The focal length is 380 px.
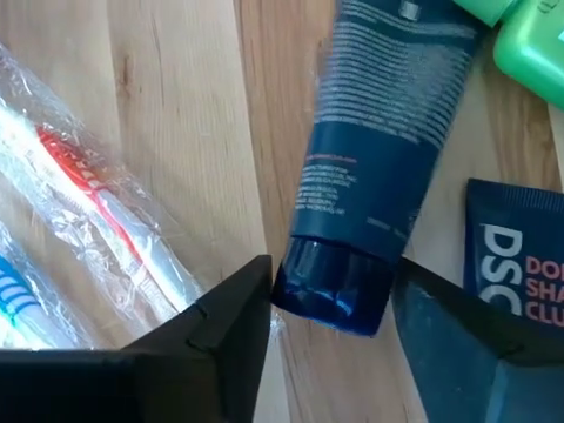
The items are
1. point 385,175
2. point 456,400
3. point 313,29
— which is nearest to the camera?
point 456,400

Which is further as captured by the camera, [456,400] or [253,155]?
[253,155]

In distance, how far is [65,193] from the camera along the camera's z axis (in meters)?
0.120

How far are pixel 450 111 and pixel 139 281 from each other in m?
0.100

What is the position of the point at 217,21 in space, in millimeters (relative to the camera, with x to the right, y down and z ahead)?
(-20, -61, 123)

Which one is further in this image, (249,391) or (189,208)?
(189,208)

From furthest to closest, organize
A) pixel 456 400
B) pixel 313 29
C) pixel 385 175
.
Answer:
pixel 313 29
pixel 385 175
pixel 456 400

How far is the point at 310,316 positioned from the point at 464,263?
0.046 m

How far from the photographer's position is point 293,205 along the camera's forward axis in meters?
0.115

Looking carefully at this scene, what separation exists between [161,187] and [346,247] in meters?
0.065

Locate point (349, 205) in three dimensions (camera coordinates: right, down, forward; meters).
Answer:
(0.016, -0.001, 0.089)

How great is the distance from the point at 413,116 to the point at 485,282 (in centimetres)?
4.6

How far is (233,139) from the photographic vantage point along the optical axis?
0.119m

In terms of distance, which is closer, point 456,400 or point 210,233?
point 456,400

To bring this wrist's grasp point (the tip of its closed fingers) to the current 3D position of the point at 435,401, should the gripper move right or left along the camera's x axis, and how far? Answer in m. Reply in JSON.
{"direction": "right", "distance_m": 0.017}

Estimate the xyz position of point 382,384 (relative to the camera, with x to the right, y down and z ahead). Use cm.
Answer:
(2.9, 5.0, 10.7)

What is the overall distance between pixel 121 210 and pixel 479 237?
10.3 cm

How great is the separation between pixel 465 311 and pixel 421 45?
6.6 cm

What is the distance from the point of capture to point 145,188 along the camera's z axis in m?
0.123

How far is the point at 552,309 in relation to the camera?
91 mm

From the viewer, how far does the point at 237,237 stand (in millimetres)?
117

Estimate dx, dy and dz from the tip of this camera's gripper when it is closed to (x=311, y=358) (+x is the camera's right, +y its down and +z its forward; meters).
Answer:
(-0.006, 0.023, 0.002)

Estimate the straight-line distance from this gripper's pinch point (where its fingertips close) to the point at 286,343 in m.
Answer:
0.024

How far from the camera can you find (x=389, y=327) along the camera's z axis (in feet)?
0.353

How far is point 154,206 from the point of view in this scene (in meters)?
0.122

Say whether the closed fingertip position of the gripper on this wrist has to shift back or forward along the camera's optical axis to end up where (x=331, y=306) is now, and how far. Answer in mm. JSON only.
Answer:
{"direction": "back", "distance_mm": 21}

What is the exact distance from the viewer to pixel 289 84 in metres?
0.117
